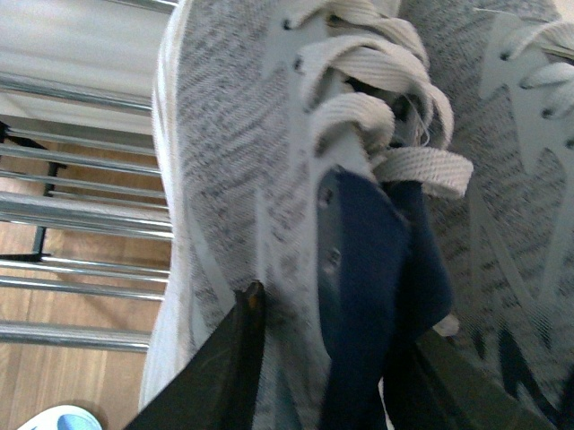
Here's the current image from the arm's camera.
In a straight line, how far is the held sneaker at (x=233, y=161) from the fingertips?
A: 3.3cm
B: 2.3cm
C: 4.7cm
C
